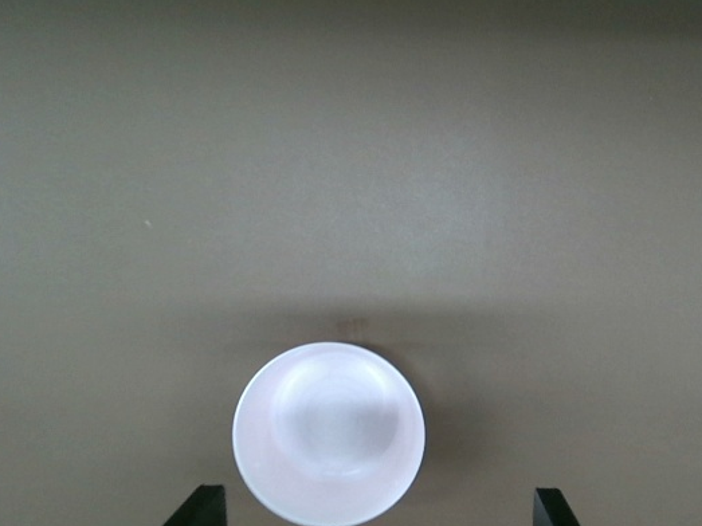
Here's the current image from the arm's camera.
For alignment with the white bowl near [328, 430], would you move the gripper left or right? -> left
Teleop check — nudging the hand 9 cm forward, would it still be short of the white bowl near [328, 430]? -> Yes
